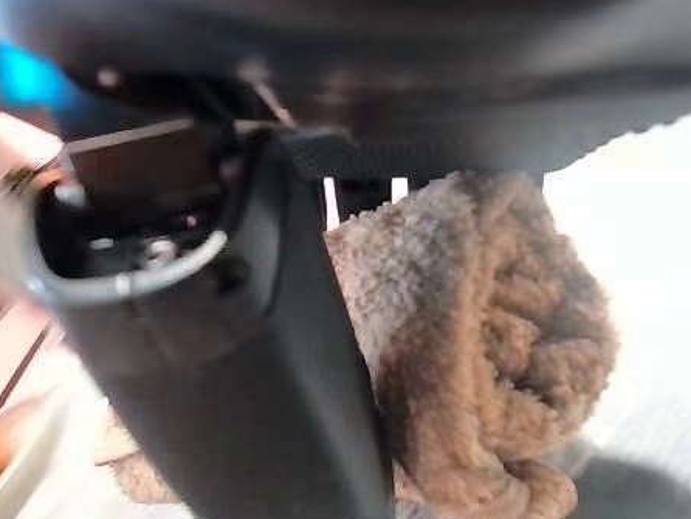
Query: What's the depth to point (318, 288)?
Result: around 7.1 cm
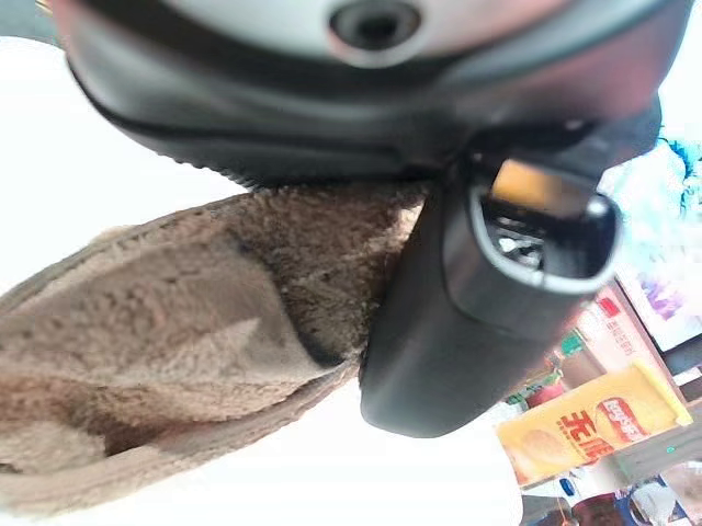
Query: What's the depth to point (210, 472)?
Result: around 13.6 cm
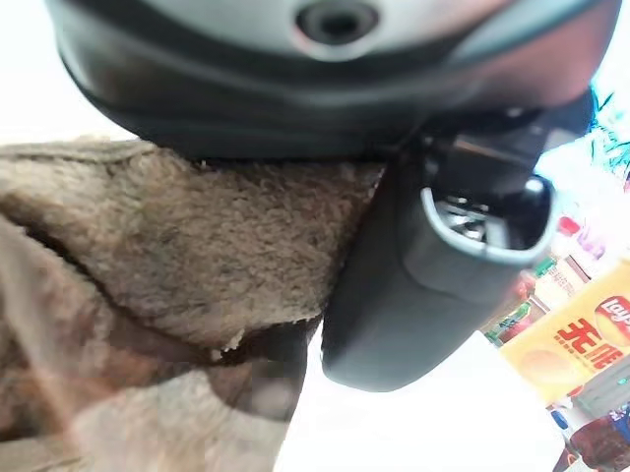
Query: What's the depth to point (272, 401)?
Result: around 9.1 cm
